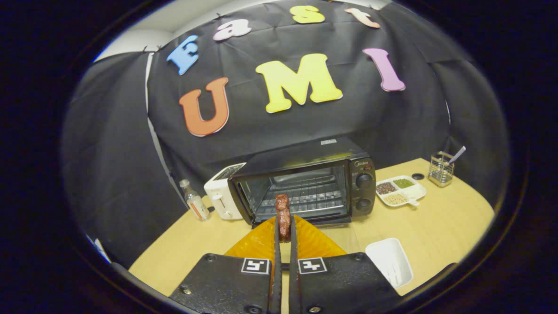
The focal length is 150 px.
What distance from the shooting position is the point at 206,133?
2.279 feet

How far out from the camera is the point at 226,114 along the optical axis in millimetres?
662

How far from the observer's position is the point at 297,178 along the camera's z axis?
1.813ft

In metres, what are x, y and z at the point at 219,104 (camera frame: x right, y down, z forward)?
(-0.289, -0.288, 0.653)

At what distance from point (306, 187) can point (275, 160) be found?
176mm

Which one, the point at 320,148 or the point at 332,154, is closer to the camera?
the point at 332,154

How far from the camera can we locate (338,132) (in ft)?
2.044

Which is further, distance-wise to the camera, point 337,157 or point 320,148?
point 320,148

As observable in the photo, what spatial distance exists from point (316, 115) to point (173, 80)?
889 millimetres

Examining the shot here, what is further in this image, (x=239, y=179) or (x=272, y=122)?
(x=272, y=122)

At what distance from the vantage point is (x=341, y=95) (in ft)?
1.907

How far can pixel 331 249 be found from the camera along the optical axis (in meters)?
0.072

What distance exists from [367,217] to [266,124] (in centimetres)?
57.0

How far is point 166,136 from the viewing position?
0.724 m

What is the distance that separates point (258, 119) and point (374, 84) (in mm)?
592

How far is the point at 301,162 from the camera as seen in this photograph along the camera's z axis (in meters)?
0.329

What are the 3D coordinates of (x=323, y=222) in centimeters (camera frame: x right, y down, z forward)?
(10.9, 18.6, 33.0)
